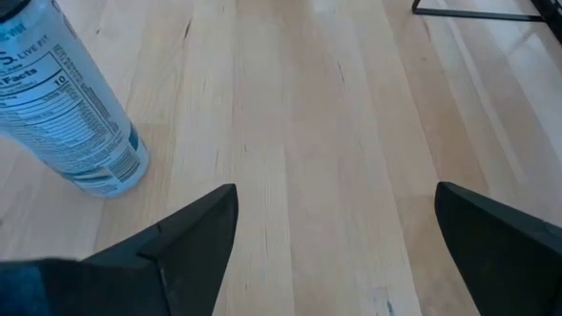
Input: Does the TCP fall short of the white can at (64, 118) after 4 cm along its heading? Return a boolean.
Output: True
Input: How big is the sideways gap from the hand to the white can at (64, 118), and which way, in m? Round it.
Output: Left by 0.13 m
